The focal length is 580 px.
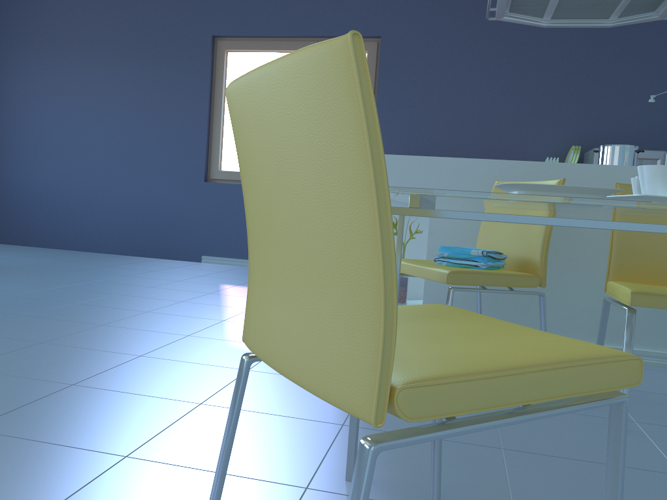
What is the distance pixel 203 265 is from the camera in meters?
4.93

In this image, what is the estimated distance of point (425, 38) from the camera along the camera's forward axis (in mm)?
4604

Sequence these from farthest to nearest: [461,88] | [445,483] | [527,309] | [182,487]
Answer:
[461,88]
[527,309]
[445,483]
[182,487]

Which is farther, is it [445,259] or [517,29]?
[517,29]

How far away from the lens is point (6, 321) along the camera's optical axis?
7.65 feet

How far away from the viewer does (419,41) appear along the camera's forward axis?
461cm

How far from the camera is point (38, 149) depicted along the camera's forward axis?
5.42 metres

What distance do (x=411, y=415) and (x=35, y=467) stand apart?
894 millimetres

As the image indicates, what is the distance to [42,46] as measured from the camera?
535 cm

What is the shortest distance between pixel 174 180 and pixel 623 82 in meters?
3.72

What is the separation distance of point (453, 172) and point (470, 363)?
191cm

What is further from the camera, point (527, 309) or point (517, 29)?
point (517, 29)

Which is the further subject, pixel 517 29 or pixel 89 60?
pixel 89 60

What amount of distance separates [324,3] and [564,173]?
123 inches

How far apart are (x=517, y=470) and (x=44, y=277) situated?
325cm

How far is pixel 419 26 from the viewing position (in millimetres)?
4611

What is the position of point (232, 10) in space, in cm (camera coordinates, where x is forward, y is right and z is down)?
(494, -86, -205)

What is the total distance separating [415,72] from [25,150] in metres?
3.69

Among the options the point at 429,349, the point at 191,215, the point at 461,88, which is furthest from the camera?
the point at 191,215

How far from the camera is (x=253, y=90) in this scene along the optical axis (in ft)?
2.21

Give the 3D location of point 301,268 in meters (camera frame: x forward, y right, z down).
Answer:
(0.66, -0.04, 0.02)

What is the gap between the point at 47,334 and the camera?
2.18 metres

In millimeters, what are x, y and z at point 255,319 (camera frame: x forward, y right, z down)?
(793, -108, 95)
